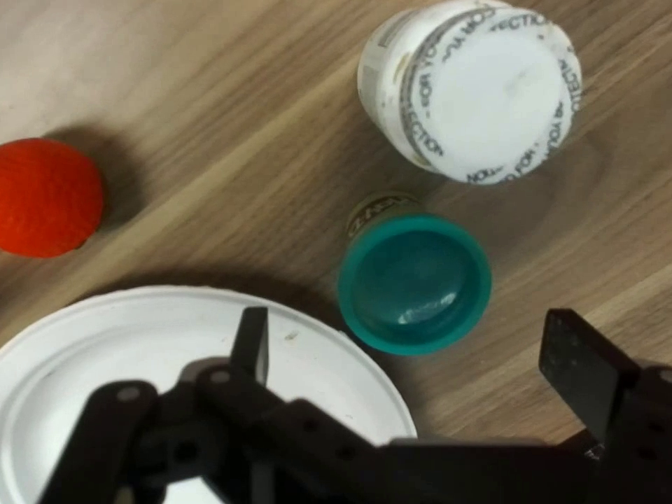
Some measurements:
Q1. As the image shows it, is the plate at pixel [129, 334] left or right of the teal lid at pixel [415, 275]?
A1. Left.

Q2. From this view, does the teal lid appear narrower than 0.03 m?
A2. No.

